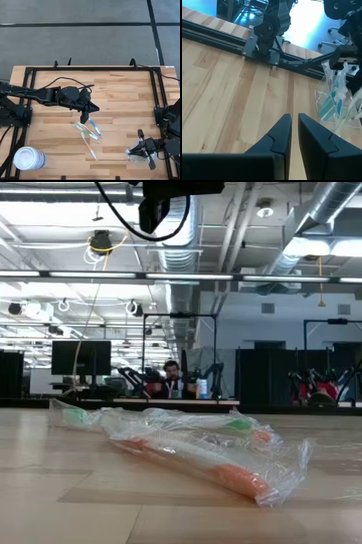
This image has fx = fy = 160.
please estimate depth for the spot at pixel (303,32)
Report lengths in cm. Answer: About 266.7cm from the camera.
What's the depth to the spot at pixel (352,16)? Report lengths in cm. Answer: It's roughly 34.7cm from the lens.
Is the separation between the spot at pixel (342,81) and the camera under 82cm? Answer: yep
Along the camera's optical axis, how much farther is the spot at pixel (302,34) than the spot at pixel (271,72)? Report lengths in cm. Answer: 206.1cm more distance.
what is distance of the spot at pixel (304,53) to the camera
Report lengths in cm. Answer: That's 68.0cm.
